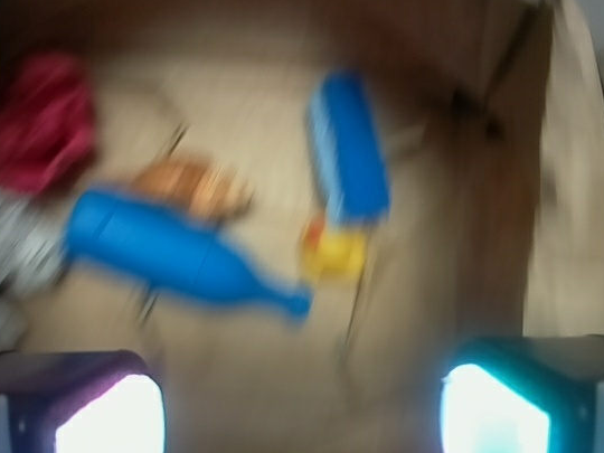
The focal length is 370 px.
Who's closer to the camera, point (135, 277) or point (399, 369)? point (135, 277)
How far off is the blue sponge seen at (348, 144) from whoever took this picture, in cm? 17.6 centimetres
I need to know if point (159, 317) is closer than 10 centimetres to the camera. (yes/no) no
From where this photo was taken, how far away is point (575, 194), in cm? 10.2 centimetres
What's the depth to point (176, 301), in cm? 17.4 centimetres
